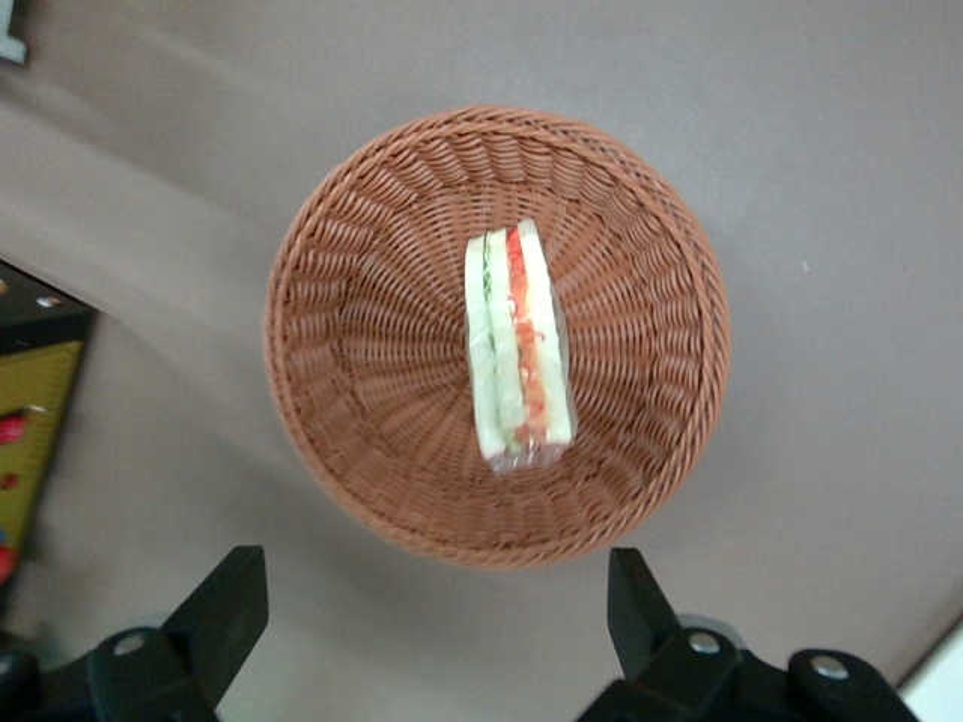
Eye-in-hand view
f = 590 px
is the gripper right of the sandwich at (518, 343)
No.

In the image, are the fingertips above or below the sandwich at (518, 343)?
Below.

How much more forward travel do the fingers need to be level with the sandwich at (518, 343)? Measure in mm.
Approx. 163 millimeters.

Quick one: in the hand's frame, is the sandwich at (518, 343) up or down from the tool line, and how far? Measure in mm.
40 millimeters up.

